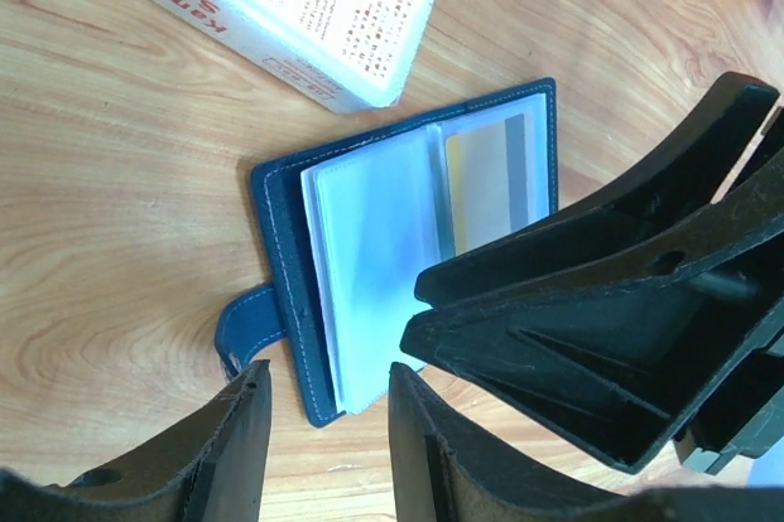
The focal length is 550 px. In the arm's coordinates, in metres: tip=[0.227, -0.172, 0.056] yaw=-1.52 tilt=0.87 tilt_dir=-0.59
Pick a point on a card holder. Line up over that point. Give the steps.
Card holder: at (351, 246)
Spot straight below the gripper: (246, 331)
Error right in the picture ~ 0.036 m
Error up in the picture ~ 0.028 m
Picture right, in the arm's axes = (cos(yaw), sin(yaw)) = (cos(-1.52), sin(-1.52)) = (0.051, -0.999)
Picture up, in the arm's axes = (-sin(yaw), cos(yaw)) = (0.999, 0.051)
Move = error right * picture right + error up * picture up = 0.036 * (0.051, -0.999) + 0.028 * (0.999, 0.051) = (0.030, -0.035) m
Goal = tip + move = (0.227, -0.172) + (0.030, -0.035) = (0.257, -0.207) m
Distance to move = sqrt(0.030**2 + (-0.035)**2) = 0.046 m
Lined up already (within 0.02 m)? 0.046 >= 0.02, so no
